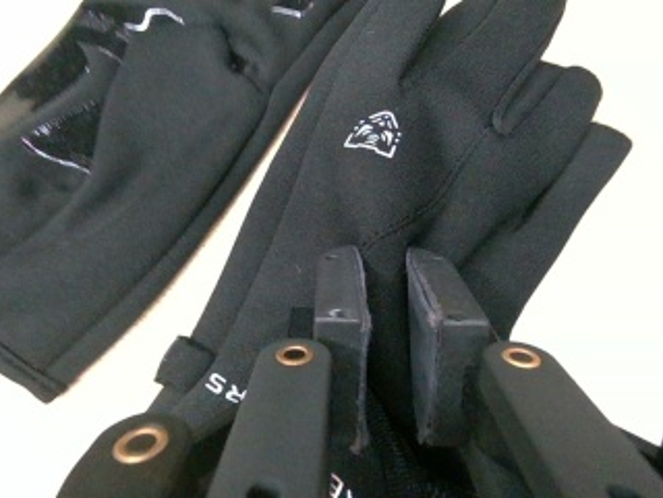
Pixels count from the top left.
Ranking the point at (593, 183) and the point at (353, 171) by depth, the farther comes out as the point at (593, 183).
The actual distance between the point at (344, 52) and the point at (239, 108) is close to 1.5 inches.
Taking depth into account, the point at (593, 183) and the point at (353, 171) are 2.7 inches apart.
